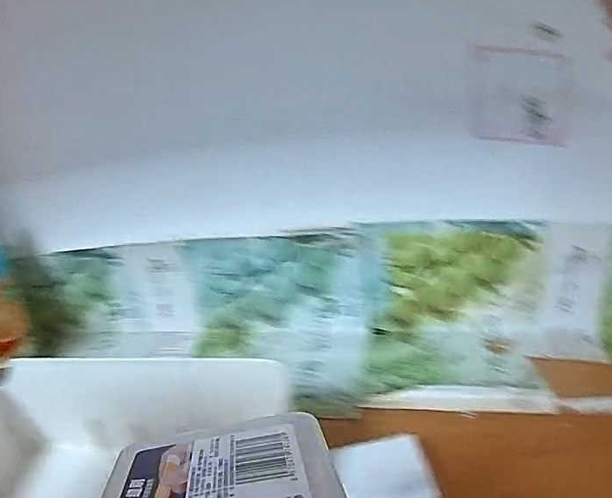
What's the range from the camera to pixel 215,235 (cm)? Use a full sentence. The distance between the lens and pixel 215,235 is 45.3 cm.
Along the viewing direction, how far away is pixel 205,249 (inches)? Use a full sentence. From where the picture was taken, pixel 205,249 is about 18.1 in away.
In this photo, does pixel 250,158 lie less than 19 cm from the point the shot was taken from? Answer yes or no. No
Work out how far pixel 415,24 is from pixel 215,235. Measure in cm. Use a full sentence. The Euclidean distance from pixel 415,24 to pixel 215,235 measures 23.6 cm.
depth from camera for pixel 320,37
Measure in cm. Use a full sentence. Relative to the camera, pixel 320,37 sits at a depth of 37.0 cm.
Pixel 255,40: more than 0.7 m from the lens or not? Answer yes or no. No
